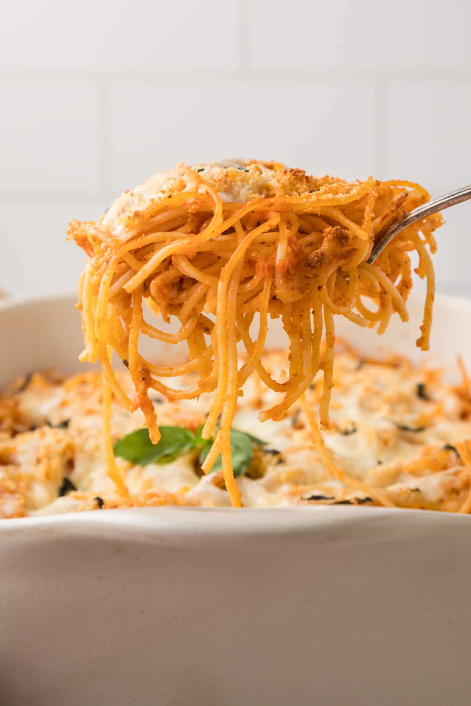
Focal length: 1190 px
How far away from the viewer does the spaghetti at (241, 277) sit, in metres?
around 0.359 m
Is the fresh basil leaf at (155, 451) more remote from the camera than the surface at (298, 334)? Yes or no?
yes
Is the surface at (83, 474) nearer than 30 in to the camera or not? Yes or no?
yes
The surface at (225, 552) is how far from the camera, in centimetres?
around 32.3 cm
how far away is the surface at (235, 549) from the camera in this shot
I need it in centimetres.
around 32.3 cm
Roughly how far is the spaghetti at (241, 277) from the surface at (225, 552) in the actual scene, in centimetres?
around 8.4 cm
